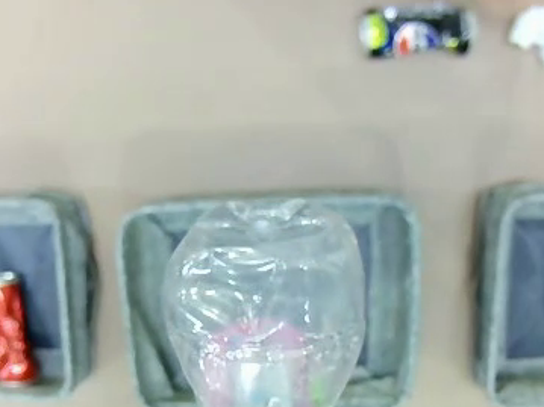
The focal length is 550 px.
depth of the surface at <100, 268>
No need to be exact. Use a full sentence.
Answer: The surface at <100, 268> has a depth from the camera of 24 in.
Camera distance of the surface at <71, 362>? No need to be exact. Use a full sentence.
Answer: The surface at <71, 362> sits 22 in from the camera.
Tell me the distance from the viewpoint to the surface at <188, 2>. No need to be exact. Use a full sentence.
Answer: From the viewpoint of this photo, the surface at <188, 2> is 23 in away.
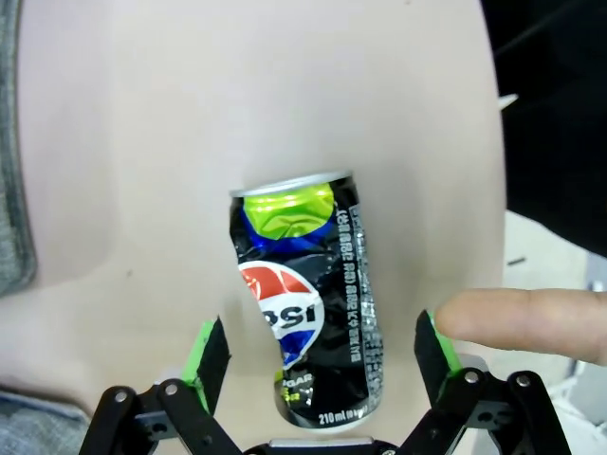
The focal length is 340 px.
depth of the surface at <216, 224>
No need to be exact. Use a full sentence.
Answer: The surface at <216, 224> has a depth from the camera of 7 in.
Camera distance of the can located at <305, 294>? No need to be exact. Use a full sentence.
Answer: The can located at <305, 294> sits 5 in from the camera.
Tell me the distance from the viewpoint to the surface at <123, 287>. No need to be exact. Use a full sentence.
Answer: From the viewpoint of this photo, the surface at <123, 287> is 7 in away.
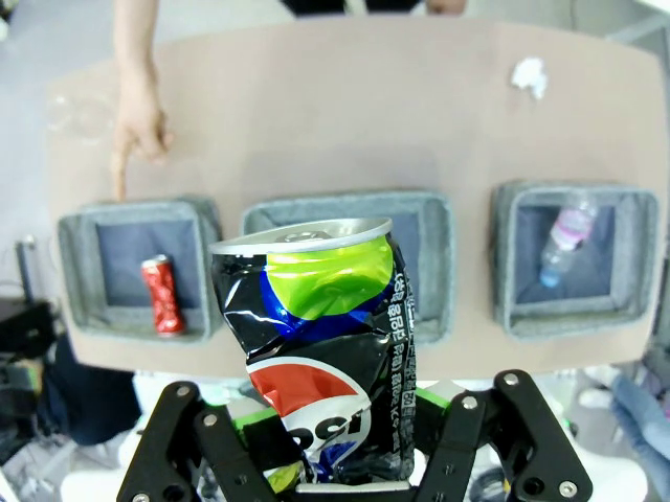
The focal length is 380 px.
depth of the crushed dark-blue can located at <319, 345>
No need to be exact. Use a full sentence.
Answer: The crushed dark-blue can located at <319, 345> has a depth from the camera of 4 in.
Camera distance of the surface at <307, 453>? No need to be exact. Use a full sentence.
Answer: The surface at <307, 453> sits 4 in from the camera.
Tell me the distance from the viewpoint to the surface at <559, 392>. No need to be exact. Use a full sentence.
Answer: From the viewpoint of this photo, the surface at <559, 392> is 29 in away.
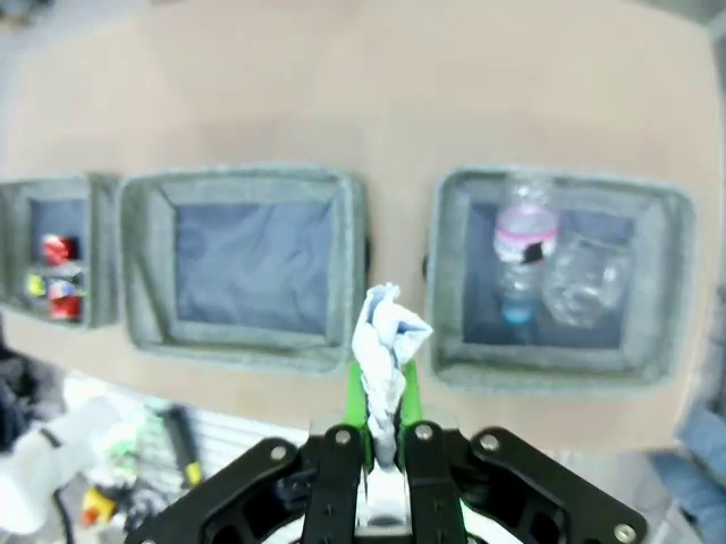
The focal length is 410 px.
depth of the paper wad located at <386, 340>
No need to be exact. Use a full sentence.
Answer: The paper wad located at <386, 340> has a depth from the camera of 5 in.
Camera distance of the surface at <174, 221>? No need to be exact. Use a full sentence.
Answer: The surface at <174, 221> sits 20 in from the camera.
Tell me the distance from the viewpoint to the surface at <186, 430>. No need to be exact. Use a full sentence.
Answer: From the viewpoint of this photo, the surface at <186, 430> is 28 in away.
